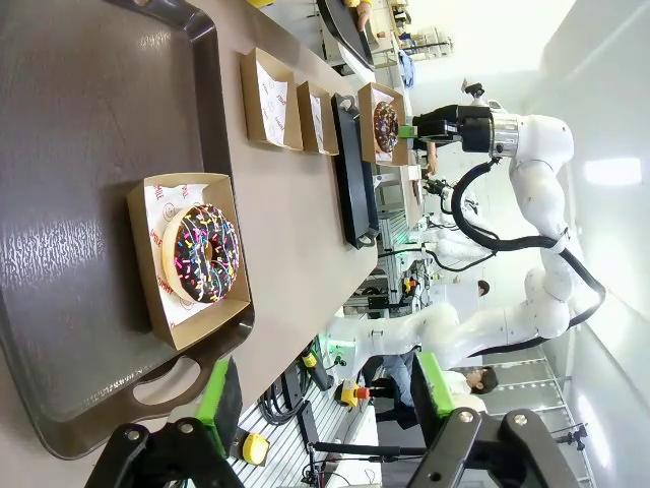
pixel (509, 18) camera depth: 357 centimeters.
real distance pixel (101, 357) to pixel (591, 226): 381 centimeters.
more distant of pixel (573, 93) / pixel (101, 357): Pixel (573, 93).
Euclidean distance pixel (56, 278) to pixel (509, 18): 510 centimeters.
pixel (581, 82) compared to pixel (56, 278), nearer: Pixel (56, 278).
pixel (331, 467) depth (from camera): 98 centimeters.
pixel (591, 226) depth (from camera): 287 centimeters.
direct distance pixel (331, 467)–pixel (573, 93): 380 centimeters.
